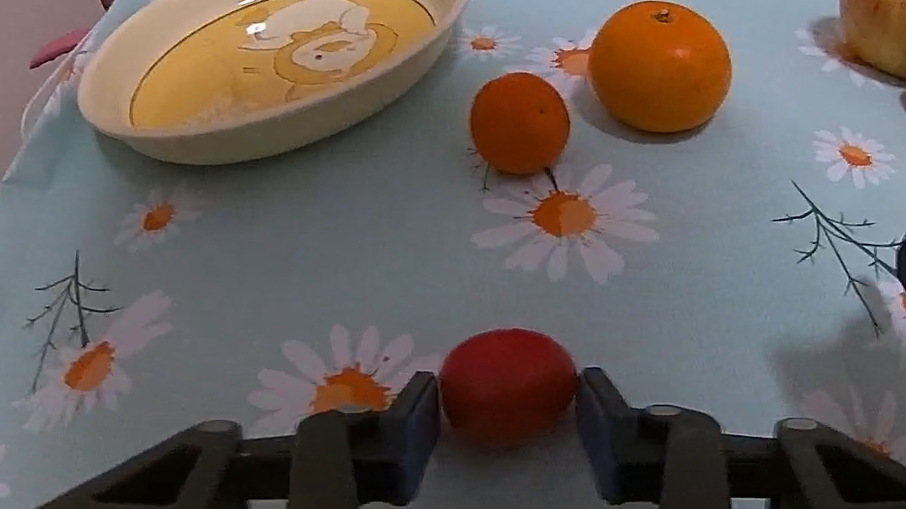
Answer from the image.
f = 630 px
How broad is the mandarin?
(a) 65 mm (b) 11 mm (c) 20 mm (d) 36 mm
(d)
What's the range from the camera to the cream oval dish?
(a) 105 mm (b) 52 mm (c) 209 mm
(c)
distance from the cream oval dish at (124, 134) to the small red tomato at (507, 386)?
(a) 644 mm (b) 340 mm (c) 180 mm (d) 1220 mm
(c)
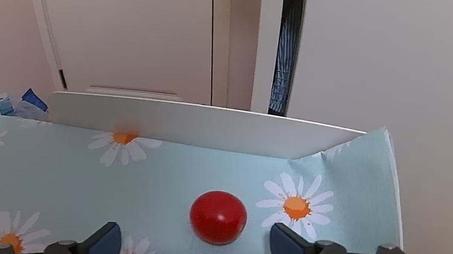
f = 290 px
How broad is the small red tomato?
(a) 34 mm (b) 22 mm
(a)
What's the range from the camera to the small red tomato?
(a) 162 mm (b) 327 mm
(a)
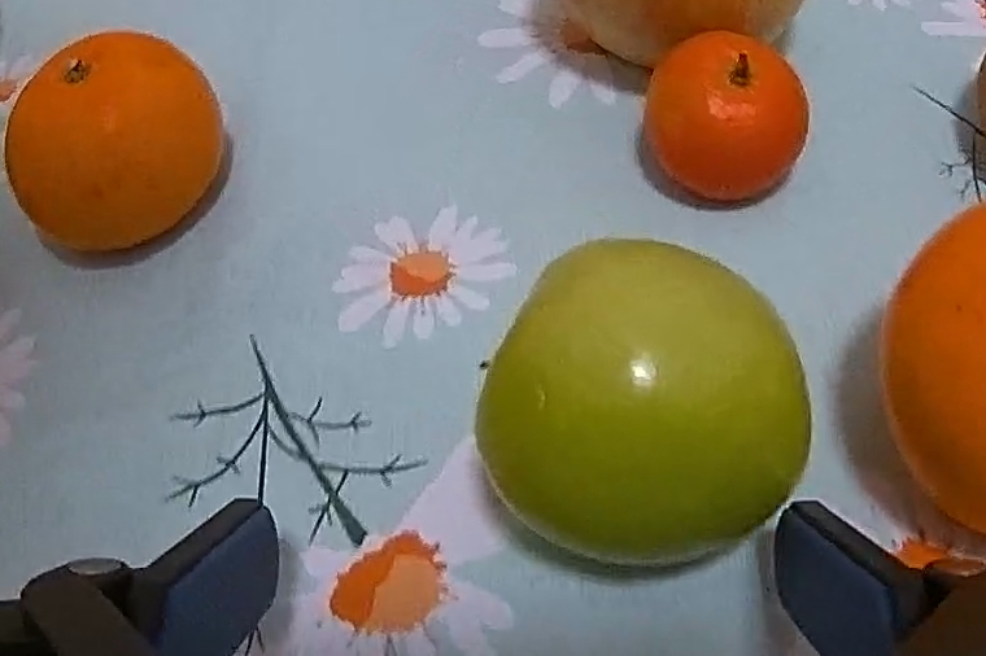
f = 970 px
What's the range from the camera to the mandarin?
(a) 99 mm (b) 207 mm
(b)
